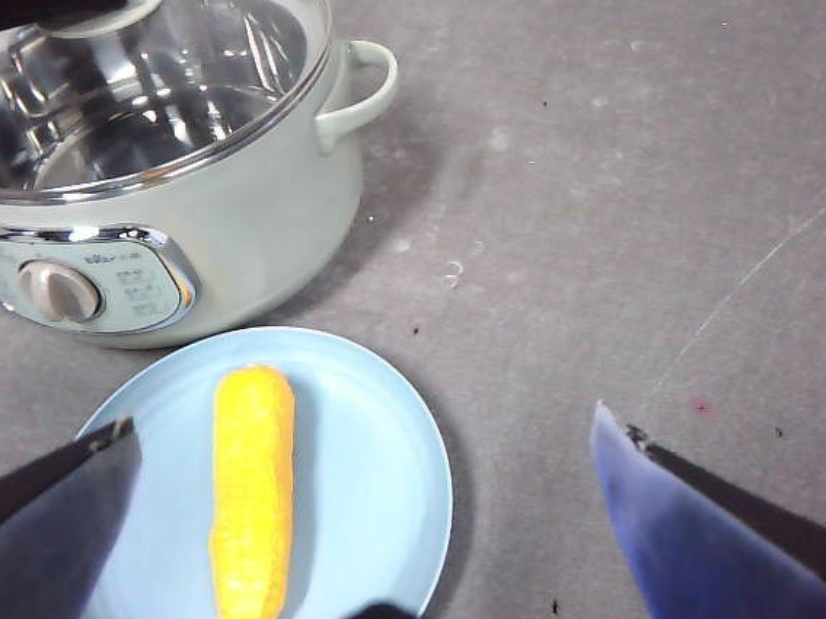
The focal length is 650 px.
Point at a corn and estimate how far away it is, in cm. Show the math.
Position in the image: (254, 401)
Edges: (214, 504), (291, 506)
Apparent span = sqrt((291 - 214)^2 + (506 - 504)^2) = 77 px
Actual span ≈ 3.6 cm
Depth = focal length * actual span / apparent span = 650 * 3.6 / 77 = 30.4 cm
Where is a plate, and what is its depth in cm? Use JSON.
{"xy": [370, 536], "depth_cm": 31.8}
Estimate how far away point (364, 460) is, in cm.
34.2
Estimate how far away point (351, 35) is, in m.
0.605
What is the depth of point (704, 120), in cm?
48.3
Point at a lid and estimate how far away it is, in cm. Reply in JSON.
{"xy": [31, 114], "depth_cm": 42.2}
